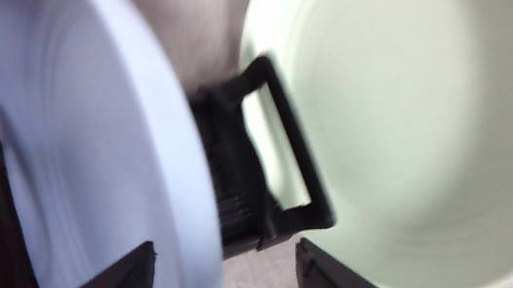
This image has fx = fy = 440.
**Tell me the end-effector-frame translation to the plate at 105,155.**
left by 5.7 cm / up by 0.4 cm / forward by 8.7 cm

